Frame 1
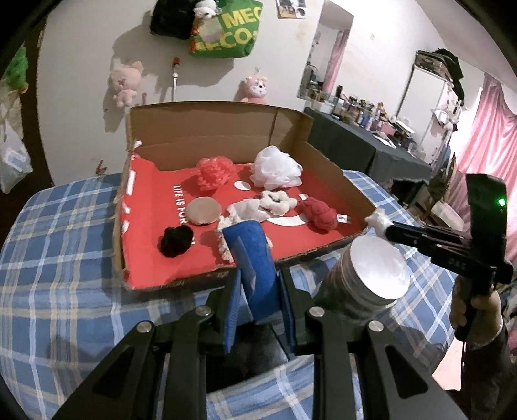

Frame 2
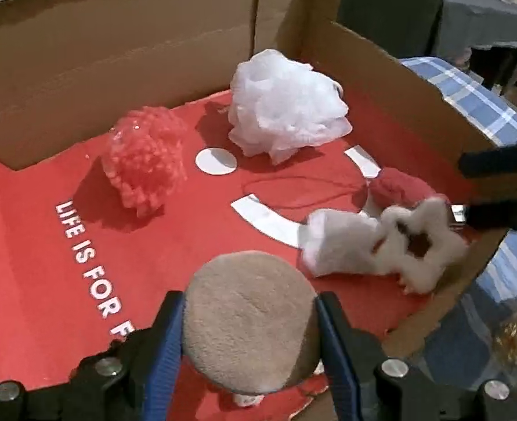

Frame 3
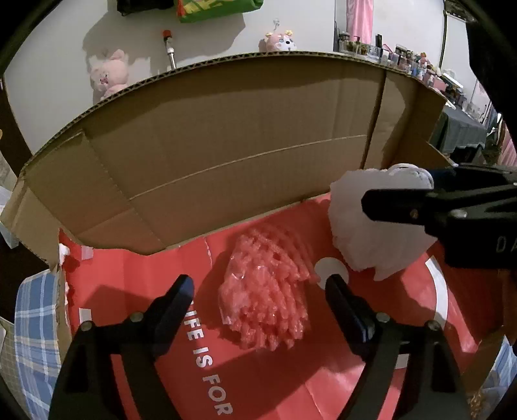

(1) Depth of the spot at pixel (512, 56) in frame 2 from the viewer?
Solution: 139.4 cm
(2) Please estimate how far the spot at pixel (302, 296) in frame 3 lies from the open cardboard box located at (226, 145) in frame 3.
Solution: 10.2 cm
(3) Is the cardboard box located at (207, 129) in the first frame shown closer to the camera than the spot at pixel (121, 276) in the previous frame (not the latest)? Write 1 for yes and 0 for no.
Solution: 0
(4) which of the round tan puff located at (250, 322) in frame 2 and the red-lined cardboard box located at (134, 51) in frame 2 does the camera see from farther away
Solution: the red-lined cardboard box
